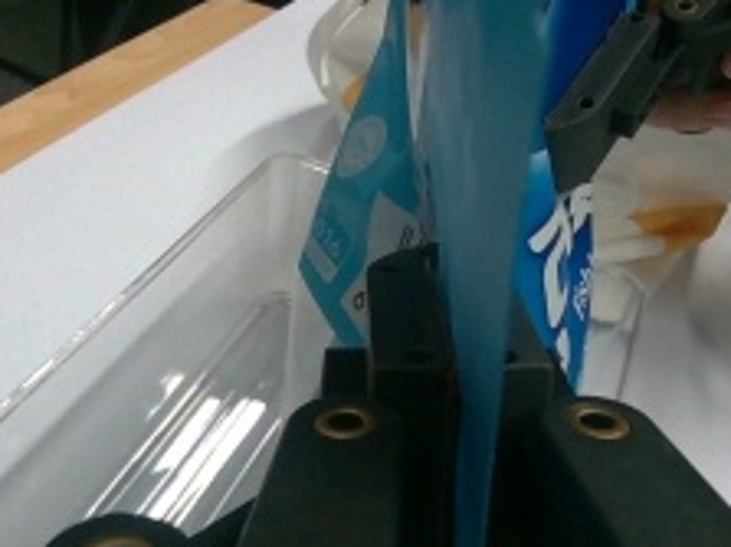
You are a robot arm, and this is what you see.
Please report the distance between the lens and the spot at (267, 420). Answer in mm. A rough figure will do. approx. 293 mm
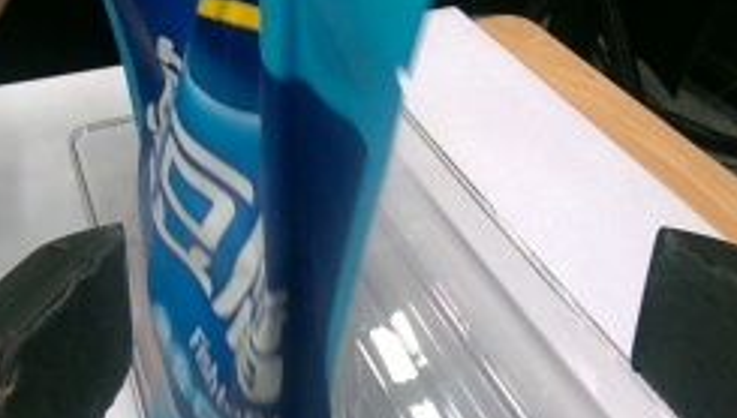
Please report the distance between the lens and the spot at (16, 169). Answer in mm. A rough figure will do. approx. 387 mm
